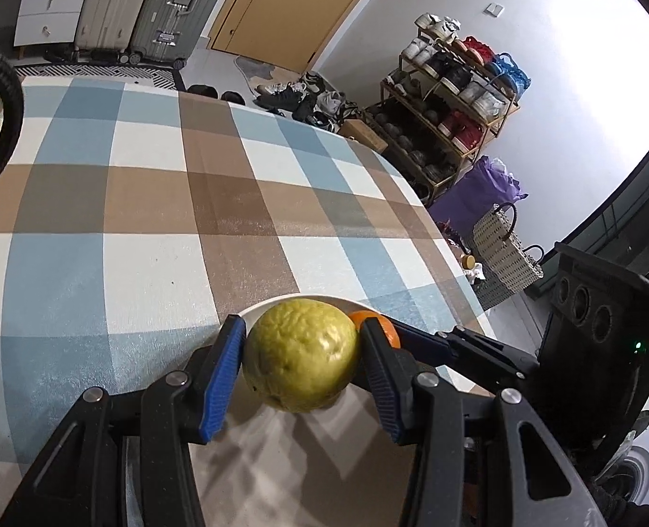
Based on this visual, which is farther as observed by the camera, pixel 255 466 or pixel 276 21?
pixel 276 21

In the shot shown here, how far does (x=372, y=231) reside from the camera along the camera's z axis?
34.8 cm

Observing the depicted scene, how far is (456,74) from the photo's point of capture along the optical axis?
1265mm

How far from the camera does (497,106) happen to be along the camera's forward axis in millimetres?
1204

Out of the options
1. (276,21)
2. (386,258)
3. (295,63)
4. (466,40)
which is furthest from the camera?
(295,63)

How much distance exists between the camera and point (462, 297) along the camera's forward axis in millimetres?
403

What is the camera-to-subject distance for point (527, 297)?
2.248 metres

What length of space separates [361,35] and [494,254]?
217.7 cm

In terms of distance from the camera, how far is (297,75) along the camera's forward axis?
88.30 inches

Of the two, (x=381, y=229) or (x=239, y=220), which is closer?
(x=239, y=220)

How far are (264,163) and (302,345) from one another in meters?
0.250

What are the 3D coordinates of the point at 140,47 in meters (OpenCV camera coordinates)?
(-0.961, -1.146, 0.989)

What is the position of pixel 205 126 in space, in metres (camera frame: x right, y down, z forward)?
(-0.131, -0.152, 0.279)

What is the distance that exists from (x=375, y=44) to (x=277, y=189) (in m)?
2.421

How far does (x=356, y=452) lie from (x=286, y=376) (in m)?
0.122

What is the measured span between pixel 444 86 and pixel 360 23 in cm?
135.0

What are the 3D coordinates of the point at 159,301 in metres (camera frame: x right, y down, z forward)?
(-0.101, 0.024, 0.158)

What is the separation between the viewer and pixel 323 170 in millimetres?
368

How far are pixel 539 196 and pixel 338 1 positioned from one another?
217.9 cm

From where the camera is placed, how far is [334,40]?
2.113 m

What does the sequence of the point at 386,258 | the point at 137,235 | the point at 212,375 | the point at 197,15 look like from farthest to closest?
the point at 197,15 > the point at 386,258 > the point at 137,235 > the point at 212,375

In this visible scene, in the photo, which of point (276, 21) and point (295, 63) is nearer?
point (276, 21)

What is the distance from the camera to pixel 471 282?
96.7 centimetres
